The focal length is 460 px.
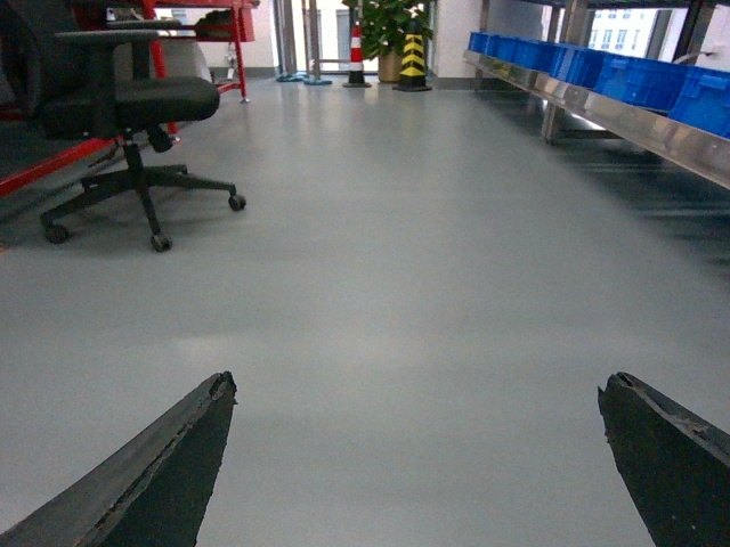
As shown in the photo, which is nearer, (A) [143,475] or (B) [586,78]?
(A) [143,475]

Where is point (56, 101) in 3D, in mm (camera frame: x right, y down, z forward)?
(-903, -521, 1296)

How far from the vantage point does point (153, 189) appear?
6.253 ft

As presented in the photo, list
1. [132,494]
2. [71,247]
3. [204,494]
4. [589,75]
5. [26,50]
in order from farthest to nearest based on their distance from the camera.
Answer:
[589,75] → [71,247] → [26,50] → [204,494] → [132,494]

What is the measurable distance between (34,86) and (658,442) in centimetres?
161.5

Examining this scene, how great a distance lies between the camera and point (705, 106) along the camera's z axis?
1289 millimetres

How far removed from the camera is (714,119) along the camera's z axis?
125.7 centimetres

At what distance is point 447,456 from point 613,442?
73.5cm

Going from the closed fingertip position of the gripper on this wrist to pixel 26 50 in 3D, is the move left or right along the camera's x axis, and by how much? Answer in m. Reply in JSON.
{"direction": "left", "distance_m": 0.933}

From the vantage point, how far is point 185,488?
0.269ft

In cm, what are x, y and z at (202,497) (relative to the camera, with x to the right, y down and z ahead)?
(-3.3, 4.2, 8.9)

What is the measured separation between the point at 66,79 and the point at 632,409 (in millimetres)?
1751

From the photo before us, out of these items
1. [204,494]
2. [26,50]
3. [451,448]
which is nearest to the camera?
[204,494]

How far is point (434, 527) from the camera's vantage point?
67.4 cm

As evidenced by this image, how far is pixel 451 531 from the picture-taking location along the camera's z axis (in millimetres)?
667

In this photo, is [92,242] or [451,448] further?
[92,242]

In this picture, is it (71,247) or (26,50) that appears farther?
(71,247)

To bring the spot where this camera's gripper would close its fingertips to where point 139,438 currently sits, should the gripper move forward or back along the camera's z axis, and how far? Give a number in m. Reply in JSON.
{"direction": "back", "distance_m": 0.022}

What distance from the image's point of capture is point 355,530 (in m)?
0.67

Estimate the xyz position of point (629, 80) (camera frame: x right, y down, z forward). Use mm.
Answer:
(895, -714, 1585)

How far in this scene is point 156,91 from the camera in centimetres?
140.3

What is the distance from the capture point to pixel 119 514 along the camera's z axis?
66 millimetres

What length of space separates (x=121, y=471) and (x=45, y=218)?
1.73 m

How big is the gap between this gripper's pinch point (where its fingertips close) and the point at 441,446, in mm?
751

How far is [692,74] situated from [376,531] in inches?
59.56

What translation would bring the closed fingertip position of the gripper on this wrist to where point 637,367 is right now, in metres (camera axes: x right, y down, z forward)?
(0.554, 0.156, 0.868)
